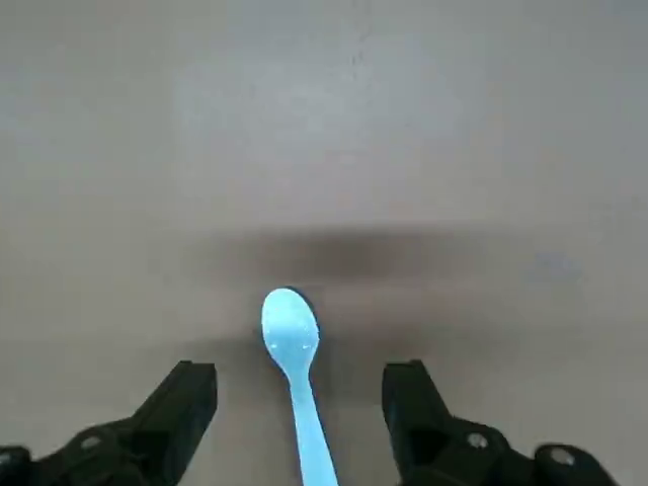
What is the depth value of the blue spoon at 290,334 in mm?
=> Somewhere near 228 mm.
What's the camera depth reading for point 460,262 in mm?
=> 223 mm or so.
What depth would a depth sensor at the camera report for point 335,31 in mm?
=> Point 335,31 sits about 203 mm away.
please estimate depth for point 185,118
Report lengths in mm.
=> 214 mm or so.
Depth estimate for point 334,29, please. Report lengths in mm.
=> Its depth is about 203 mm.
Checking: how far is the blue spoon at 290,334 from point 319,28 in mm?
=> Somewhere around 168 mm.
